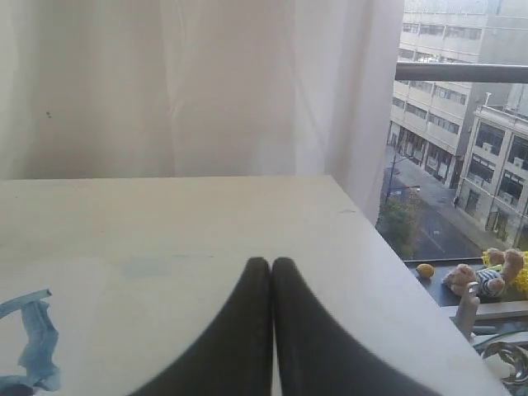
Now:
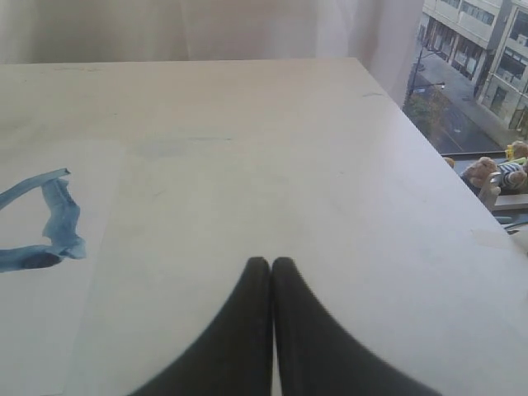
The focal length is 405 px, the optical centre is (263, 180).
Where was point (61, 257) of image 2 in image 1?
[34, 389]
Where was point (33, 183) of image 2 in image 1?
[13, 306]
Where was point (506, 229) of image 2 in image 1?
[479, 351]
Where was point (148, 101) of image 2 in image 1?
[135, 217]
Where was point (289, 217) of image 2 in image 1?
hidden
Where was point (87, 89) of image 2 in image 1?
[76, 205]
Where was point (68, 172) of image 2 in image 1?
[49, 294]
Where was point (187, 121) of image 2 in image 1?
[172, 237]
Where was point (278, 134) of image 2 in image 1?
[259, 249]
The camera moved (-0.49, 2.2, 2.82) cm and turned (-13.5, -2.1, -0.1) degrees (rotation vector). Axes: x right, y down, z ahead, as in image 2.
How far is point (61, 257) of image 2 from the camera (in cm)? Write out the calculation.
Same point in image 1: (34, 389)
Lens distortion: small
Corrected for the turn = (34, 389) rotated by (13.5, 2.1, 0.1) degrees = (71, 276)
Parallax in y = 276 − 257 = 19 px
Pixels from centre = 276 − 180 = 96 px
Depth = (focal length × move down − pixels from centre × move ahead) / parallax = (405 × 2.2 − 96 × 2.82) / 19 = (891 − 270.72) / 19 = 620.28 / 19 = 32.6 cm
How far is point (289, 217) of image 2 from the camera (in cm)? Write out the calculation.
Same point in image 1: hidden, so can't triangulate
Depth ≈ 37.5 cm
